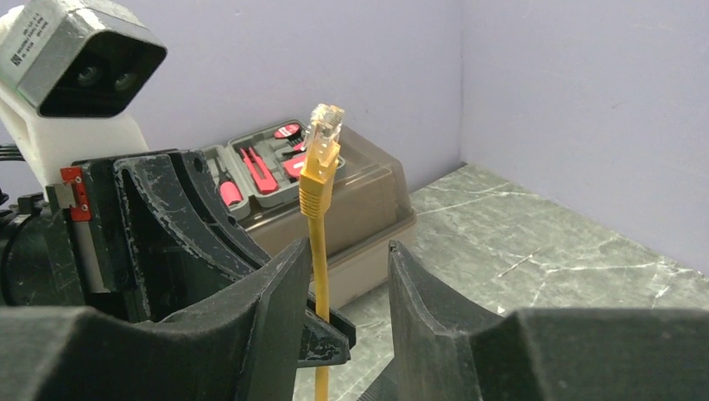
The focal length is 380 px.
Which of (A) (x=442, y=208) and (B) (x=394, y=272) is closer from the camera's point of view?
(B) (x=394, y=272)

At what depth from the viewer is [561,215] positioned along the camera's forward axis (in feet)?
2.256

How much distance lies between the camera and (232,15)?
53.3 centimetres

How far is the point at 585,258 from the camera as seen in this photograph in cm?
59.6

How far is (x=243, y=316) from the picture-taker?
0.242ft

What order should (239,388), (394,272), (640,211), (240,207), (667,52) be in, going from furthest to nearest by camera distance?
(640,211) → (667,52) → (240,207) → (394,272) → (239,388)

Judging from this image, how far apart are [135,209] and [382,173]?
396mm

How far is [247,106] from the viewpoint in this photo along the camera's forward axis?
1.964 feet

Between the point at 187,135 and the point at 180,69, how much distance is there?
3.82 inches

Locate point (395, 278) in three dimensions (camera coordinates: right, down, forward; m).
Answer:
(0.012, 0.024, 0.113)

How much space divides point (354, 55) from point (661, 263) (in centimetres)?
59.7

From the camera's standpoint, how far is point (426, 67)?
74.4cm

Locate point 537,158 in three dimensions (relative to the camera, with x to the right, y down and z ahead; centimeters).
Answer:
(35.4, -8.2, 71.6)

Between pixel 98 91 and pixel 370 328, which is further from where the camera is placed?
pixel 370 328

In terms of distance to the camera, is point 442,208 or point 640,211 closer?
point 640,211

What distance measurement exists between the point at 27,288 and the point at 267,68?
0.498 m

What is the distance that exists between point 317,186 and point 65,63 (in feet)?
0.305

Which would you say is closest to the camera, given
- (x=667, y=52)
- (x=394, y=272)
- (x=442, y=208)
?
(x=394, y=272)

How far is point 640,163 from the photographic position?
1.823 feet

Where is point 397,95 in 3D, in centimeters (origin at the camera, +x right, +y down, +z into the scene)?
(8.5, -20.7, 73.6)

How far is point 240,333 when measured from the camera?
0.222 ft

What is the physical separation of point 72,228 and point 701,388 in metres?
0.172

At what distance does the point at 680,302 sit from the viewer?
50.8 centimetres
